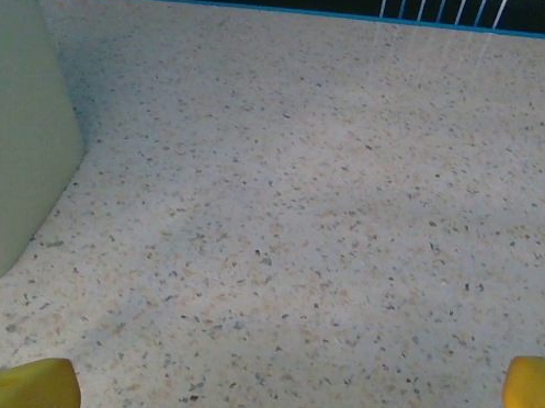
- The cream knife block is on the left or the right of the end effector?
- To bring the tool in line with the cream knife block, nudge it left.
- Give me the range from the camera to the cream knife block. In inches, please.
- The distance from the camera to the cream knife block is 6.9 inches.
